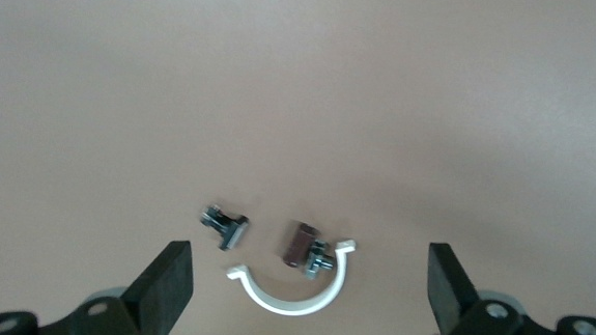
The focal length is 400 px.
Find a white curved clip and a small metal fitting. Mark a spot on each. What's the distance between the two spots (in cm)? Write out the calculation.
White curved clip: at (291, 308), depth ≈ 62.2 cm
Small metal fitting: at (231, 228), depth ≈ 59.5 cm
Gap in the image plane ≈ 15.8 cm
Depth gap = 62.2 − 59.5 = 2.7 cm
Total distance = √(gap in the image plane² + depth gap²) = √(15.8² + 2.7²) = 16.0 cm
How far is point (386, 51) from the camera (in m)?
0.584
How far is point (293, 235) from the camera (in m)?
0.623
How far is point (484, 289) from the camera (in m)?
0.625
